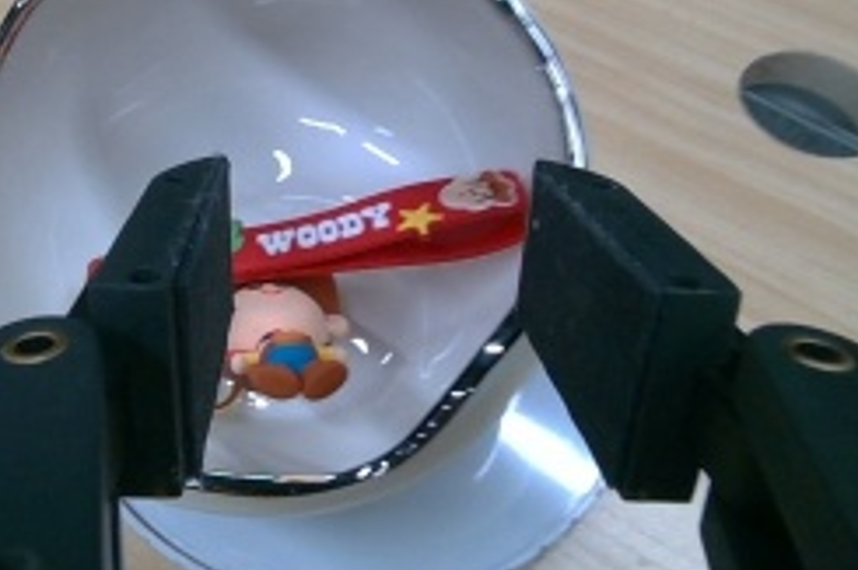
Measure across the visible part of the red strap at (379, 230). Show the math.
Actual size ≈ 1.8 cm
Edge pixels: (374, 195), (385, 268)
Apparent size = √((385 - 374)² + (268 - 195)²) = 74 px
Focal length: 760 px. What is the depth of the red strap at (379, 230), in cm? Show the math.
Distance = focal length × actual size / apparent size = 760 × 1.8 / 74 = 18.5 cm
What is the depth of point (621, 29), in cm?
29.2
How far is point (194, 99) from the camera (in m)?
0.212
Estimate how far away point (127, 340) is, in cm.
7.5
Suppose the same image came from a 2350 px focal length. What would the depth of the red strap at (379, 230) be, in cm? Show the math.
Distance = focal length × actual size / apparent size = 2350 × 1.8 / 74 = 57.2 cm
